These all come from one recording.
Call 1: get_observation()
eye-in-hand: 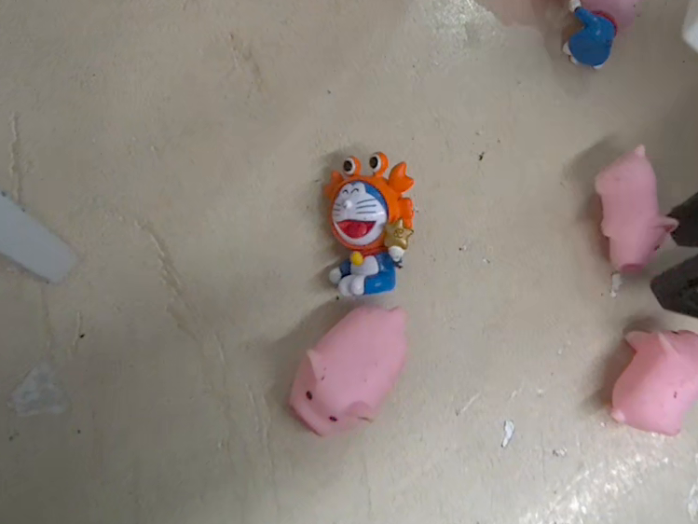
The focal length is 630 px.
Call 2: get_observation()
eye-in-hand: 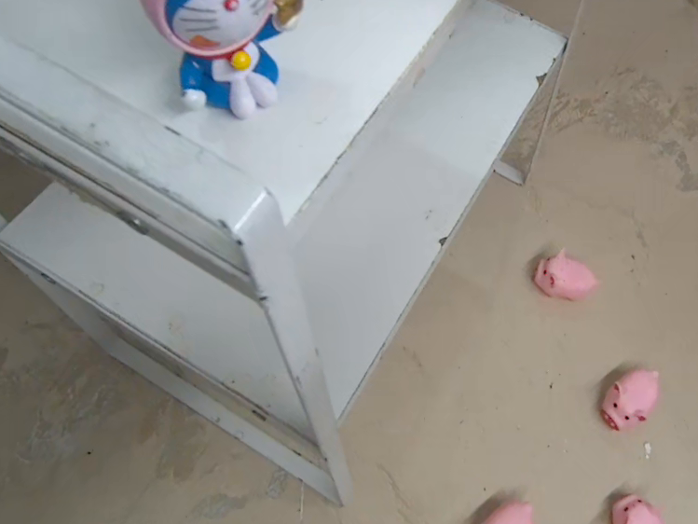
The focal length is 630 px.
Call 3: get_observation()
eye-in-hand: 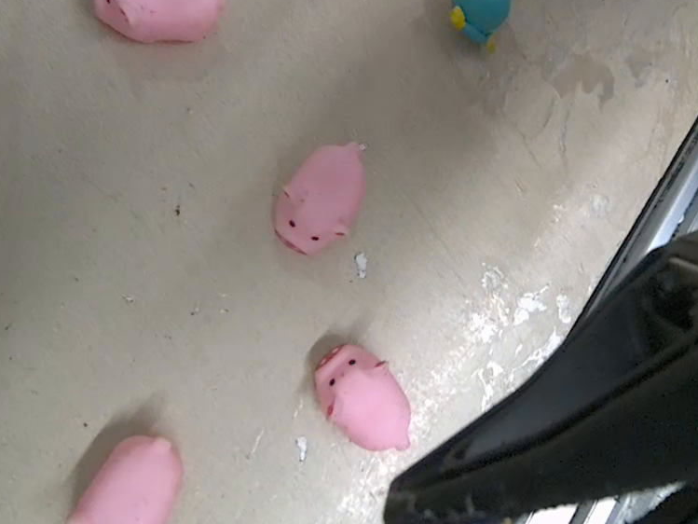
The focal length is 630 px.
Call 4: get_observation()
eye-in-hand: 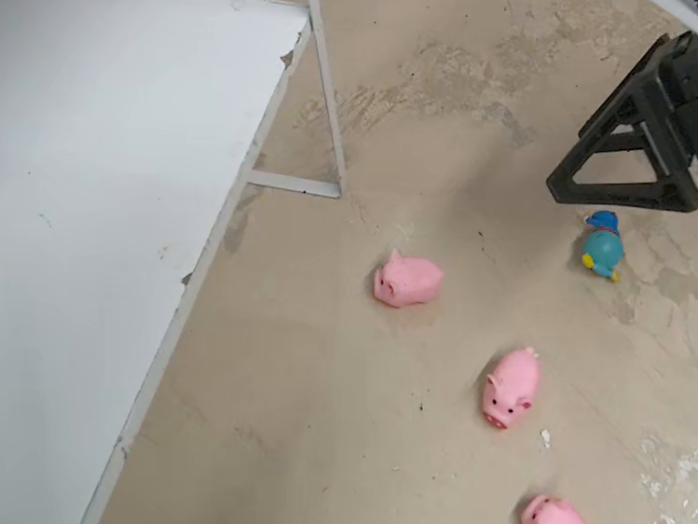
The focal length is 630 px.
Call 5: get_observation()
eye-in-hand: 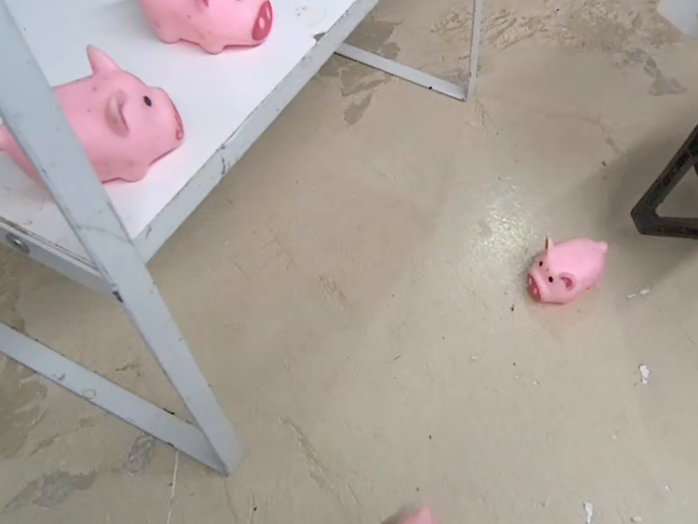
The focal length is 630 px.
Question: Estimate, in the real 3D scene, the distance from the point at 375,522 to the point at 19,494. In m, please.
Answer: 0.167 m

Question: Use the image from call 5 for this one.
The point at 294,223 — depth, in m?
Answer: 0.413 m

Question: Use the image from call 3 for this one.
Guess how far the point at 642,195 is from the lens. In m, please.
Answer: 0.331 m

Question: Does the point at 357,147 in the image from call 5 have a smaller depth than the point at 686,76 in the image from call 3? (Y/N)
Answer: N

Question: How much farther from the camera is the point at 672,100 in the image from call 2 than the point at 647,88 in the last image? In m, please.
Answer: 0.116 m

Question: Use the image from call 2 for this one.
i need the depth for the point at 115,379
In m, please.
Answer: 0.500 m

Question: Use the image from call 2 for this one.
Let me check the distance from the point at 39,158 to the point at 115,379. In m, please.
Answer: 0.369 m

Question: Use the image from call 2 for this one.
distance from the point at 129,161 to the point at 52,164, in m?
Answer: 0.031 m

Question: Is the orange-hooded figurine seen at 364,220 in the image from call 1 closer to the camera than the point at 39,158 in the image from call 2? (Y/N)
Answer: N

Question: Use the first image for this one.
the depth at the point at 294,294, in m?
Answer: 0.256 m

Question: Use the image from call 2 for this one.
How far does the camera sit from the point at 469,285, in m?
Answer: 0.506 m

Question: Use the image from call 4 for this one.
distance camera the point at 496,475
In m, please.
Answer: 0.388 m

